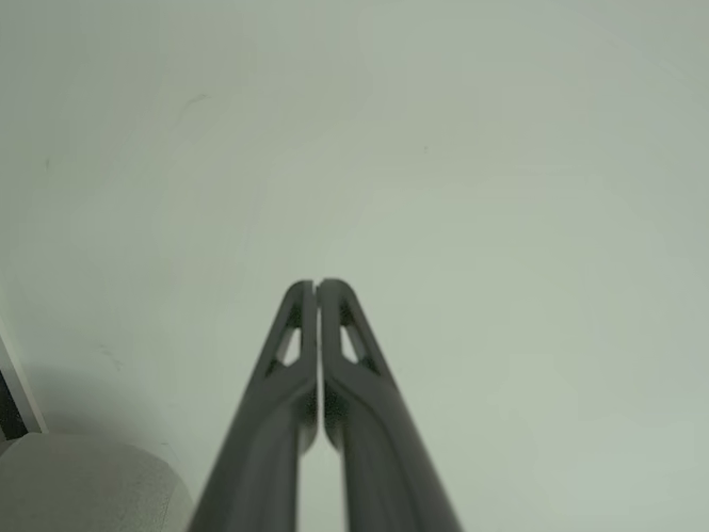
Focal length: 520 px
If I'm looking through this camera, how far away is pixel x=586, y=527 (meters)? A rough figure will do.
0.99 m
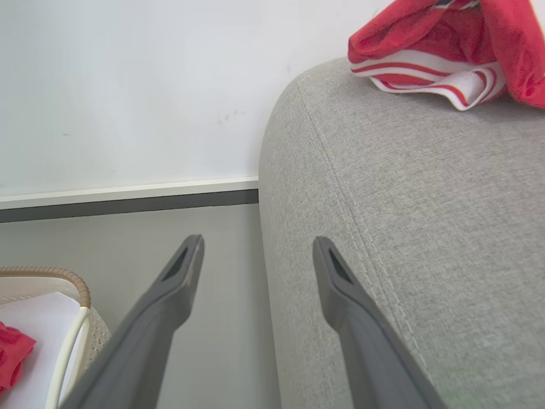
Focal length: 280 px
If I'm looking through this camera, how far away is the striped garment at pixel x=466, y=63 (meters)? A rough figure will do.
0.20 m
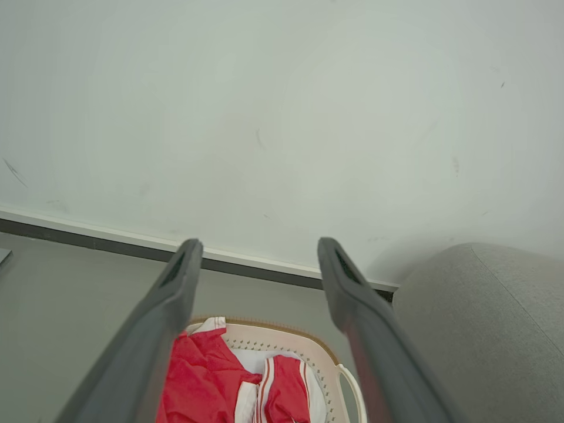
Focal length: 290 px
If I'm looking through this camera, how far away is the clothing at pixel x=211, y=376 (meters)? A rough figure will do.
0.40 m
